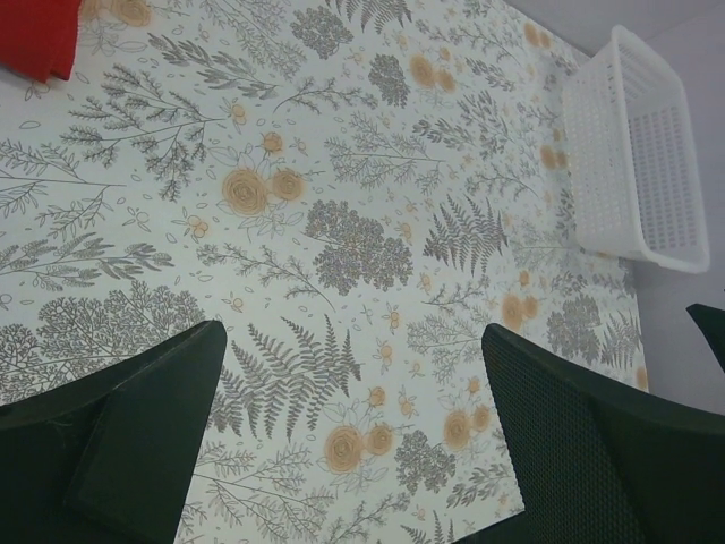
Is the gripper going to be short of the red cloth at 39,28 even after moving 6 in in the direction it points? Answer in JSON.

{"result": true}

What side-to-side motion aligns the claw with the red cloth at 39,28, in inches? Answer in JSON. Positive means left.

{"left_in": 8.0}

